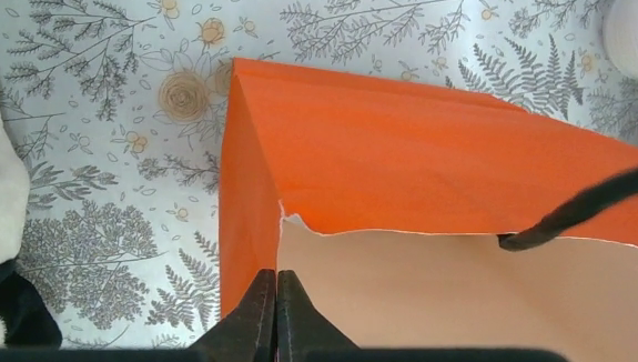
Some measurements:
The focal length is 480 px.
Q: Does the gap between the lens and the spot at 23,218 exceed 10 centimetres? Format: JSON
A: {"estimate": true}
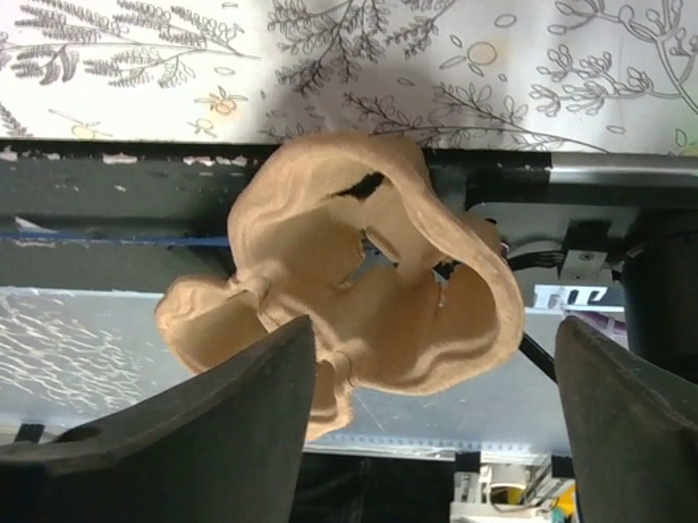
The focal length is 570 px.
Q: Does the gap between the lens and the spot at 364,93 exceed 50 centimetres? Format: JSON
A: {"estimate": false}
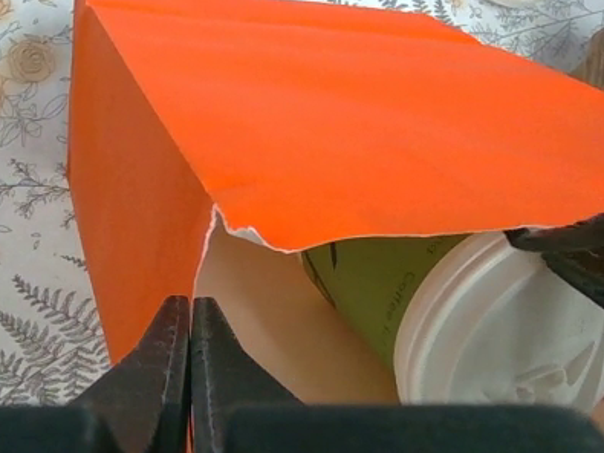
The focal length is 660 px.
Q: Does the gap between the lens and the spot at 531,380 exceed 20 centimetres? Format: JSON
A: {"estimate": true}
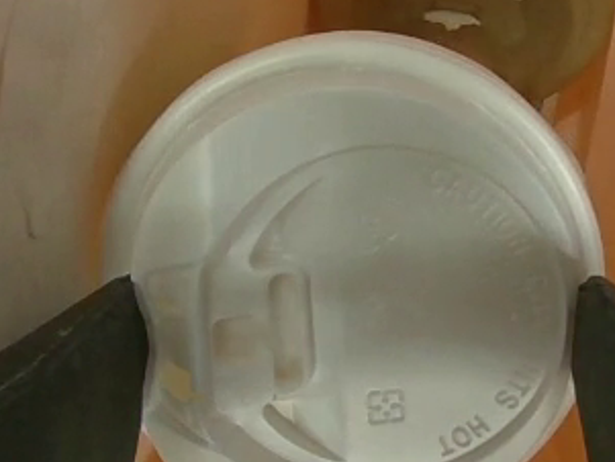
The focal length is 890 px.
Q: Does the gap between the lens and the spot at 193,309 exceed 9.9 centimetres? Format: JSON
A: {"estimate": true}
